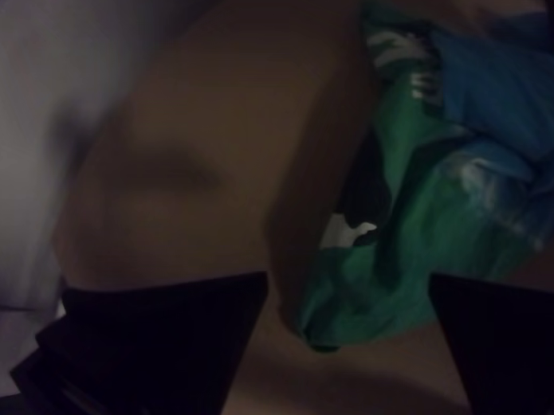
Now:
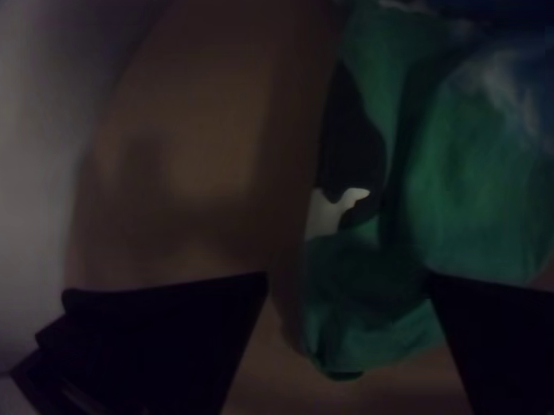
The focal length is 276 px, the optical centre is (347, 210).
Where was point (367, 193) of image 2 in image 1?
[375, 227]
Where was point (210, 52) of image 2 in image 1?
[258, 69]
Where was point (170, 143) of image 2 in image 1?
[209, 139]
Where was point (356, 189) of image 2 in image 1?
[369, 223]
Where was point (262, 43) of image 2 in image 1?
[306, 79]
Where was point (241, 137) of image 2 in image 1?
[276, 154]
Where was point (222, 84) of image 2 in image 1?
[266, 103]
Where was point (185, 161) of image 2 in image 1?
[221, 158]
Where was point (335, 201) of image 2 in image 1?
[353, 227]
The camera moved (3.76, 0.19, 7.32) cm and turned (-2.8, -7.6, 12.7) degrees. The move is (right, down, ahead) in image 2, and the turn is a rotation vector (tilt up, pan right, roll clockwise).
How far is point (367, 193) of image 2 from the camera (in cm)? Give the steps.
In image 1: (375, 227)
Lens distortion: small
With the camera's turn undone = (375, 227) rotated by (2.8, 7.6, -12.7) degrees = (414, 203)
Disparity in x = 414 - 367 = 47 px
Pixels from centre = 414 - 347 = 67 px
Depth = (focal length × move right - pixels from centre × move ahead) / disparity = (276 × 3.76 - 67 × 7.32) / 47 = (1037.76 - 490.44) / 47 = 547.32 / 47 = 11.6 cm
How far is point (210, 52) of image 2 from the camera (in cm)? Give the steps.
In image 1: (258, 69)
Lens distortion: too large to triangulate
Depth ≈ 23.3 cm
